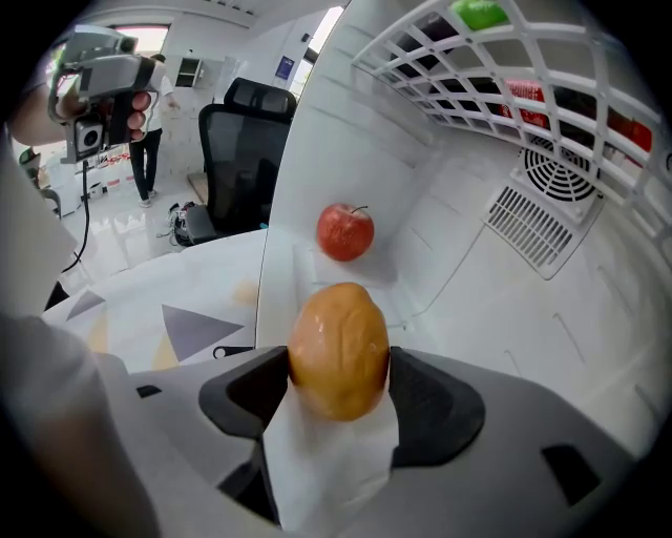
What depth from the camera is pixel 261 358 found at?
2.77 inches

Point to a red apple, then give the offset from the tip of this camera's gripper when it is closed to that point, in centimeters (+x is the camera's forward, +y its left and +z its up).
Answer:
[347, 232], offset (8.7, -1.9, 9.8)

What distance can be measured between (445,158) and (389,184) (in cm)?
9.5

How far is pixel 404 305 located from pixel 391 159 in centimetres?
21.4

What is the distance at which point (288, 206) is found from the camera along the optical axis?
221 mm

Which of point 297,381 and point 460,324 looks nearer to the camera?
point 297,381

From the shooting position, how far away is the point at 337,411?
2.87 inches

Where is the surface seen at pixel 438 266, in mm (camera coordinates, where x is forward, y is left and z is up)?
(190, -135, 4)

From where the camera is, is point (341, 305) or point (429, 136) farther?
point (429, 136)

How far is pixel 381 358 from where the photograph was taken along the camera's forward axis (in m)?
0.08

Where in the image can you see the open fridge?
[504, 315]

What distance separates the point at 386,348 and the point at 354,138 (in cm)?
23.2

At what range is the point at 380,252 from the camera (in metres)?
0.28

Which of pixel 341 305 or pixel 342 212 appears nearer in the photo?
pixel 341 305

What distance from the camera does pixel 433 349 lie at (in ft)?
0.58

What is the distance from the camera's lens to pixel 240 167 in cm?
60.2

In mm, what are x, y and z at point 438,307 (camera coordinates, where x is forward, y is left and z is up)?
(183, -132, -50)

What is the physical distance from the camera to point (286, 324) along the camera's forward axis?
0.474 ft

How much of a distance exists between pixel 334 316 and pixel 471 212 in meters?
0.20
